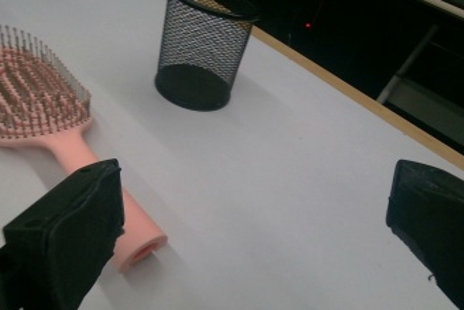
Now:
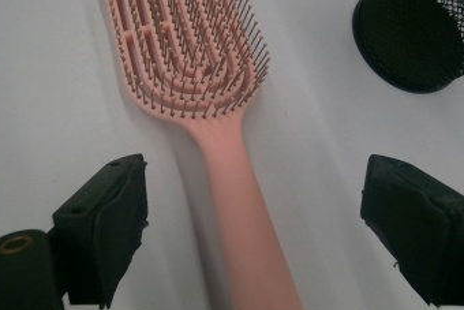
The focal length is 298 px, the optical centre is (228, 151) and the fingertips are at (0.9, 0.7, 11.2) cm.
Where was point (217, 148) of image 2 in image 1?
[65, 148]
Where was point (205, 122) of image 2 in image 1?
[52, 135]
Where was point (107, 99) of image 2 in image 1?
out of view
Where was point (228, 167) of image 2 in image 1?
[77, 160]
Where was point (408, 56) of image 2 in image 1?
[194, 93]
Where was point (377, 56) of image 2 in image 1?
[175, 96]
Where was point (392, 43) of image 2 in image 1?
[182, 88]
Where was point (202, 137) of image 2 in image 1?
[52, 144]
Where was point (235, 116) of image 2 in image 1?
[74, 129]
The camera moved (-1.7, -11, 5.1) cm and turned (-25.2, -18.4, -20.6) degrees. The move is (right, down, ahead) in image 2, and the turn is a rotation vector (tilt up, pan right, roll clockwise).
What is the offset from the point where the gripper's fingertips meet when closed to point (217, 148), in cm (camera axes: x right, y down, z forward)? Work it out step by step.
Match in image 1: (65, 148)
Lens distortion: small
Corrected for the turn = (65, 148) rotated by (25.2, 18.4, 20.6) degrees = (195, -27)
Shift in y = -27 - 148 = -175 px
Pixels from centre = -27 - 151 = -178 px
Depth = (focal length * move down - pixels from centre * move ahead) / shift = (298 * (-11) - (-178) * 5.1) / (-175) = (-3278 - (-907.8)) / (-175) = -2370.2 / (-175) = 13.5 cm
Right of the camera = (x - centre x) * depth / focal length = (217 - 228) * 13.5 / 298 = -0.5 cm
Down from the camera = (y - centre y) * depth / focal length = (148 - 151) * 13.5 / 298 = -0.1 cm
Offset = (right, down, depth) - fingertips = (-0.5, -0.1, 13.5) - (0.9, 0.7, 11.2) = (-1.4, -0.8, 2.3) cm
Between the fingers? no
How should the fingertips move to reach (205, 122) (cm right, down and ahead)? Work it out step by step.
Match in image 1: (52, 135)
Lens distortion: small
Corrected for the turn = (52, 135) rotated by (25.2, 18.4, 20.6) degrees = (186, -46)
Shift in y = -46 - 122 = -168 px
Pixels from centre = -46 - 151 = -197 px
Depth = (focal length * move down - pixels from centre * move ahead) / shift = (298 * (-11) - (-197) * 5.1) / (-168) = (-3278 - (-1004.7)) / (-168) = -2273.3 / (-168) = 13.5 cm
Right of the camera = (x - centre x) * depth / focal length = (205 - 228) * 13.5 / 298 = -1.0 cm
Down from the camera = (y - centre y) * depth / focal length = (122 - 151) * 13.5 / 298 = -1.3 cm
Offset = (right, down, depth) - fingertips = (-1.0, -1.3, 13.5) - (0.9, 0.7, 11.2) = (-1.9, -2.0, 2.3) cm
Between the fingers? no
